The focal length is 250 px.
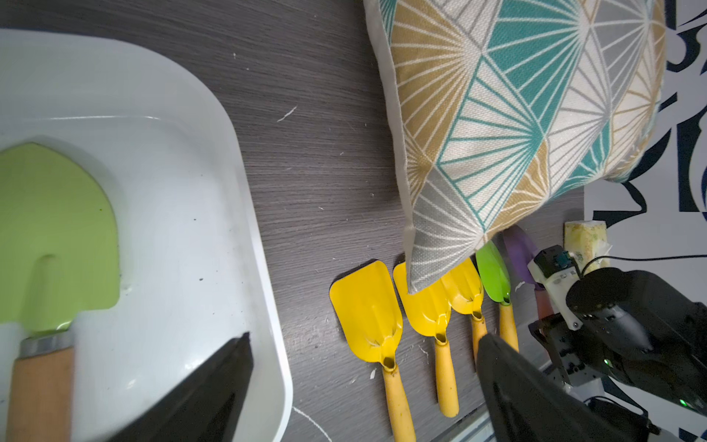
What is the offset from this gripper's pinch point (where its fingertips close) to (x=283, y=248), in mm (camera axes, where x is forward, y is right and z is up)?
(128, -68, 21)

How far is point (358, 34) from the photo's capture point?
0.260 metres

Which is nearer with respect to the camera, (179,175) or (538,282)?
(179,175)

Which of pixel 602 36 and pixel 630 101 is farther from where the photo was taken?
pixel 630 101

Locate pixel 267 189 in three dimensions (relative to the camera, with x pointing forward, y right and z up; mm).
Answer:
(215, -79, 20)

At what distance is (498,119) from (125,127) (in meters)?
0.255

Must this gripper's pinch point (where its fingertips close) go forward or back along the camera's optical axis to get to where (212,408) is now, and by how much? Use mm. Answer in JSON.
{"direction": "back", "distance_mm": 20}

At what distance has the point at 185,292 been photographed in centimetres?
18.4

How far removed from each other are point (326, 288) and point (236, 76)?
19.3 cm

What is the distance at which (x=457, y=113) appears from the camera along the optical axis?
6.91 inches

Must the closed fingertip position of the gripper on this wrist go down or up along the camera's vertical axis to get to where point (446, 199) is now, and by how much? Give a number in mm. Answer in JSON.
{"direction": "up", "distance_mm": 61}

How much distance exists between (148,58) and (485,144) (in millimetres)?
205

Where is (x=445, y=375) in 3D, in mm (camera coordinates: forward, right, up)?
(300, 106, -185)

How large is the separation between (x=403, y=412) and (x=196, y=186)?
0.943 feet

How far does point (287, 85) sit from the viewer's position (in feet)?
0.733

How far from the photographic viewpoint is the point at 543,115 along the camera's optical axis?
0.177 metres

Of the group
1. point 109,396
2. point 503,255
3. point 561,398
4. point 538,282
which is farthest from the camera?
point 503,255

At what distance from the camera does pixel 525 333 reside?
0.442 metres

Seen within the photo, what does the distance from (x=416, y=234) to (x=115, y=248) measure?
0.669ft

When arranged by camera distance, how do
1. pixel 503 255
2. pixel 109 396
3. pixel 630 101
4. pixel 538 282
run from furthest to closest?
1. pixel 503 255
2. pixel 538 282
3. pixel 630 101
4. pixel 109 396

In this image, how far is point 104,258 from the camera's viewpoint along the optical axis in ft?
0.500

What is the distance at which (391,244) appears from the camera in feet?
0.941

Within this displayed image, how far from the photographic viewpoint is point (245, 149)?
8.13 inches

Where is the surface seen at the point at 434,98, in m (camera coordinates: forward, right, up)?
(0.179, 0.055, 0.078)

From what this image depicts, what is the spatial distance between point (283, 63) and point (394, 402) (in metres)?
0.333

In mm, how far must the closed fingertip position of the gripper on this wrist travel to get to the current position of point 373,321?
163

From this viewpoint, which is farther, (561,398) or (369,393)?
(369,393)
